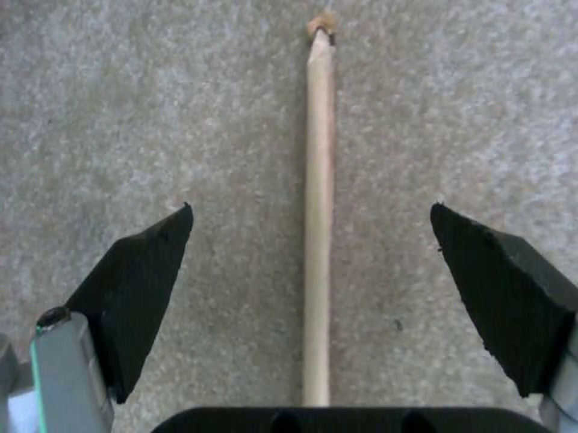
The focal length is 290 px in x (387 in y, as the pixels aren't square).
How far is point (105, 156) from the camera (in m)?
0.199
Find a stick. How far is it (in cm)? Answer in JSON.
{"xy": [317, 210], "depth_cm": 17.1}
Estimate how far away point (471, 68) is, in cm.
19.1
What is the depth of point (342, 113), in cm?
19.3
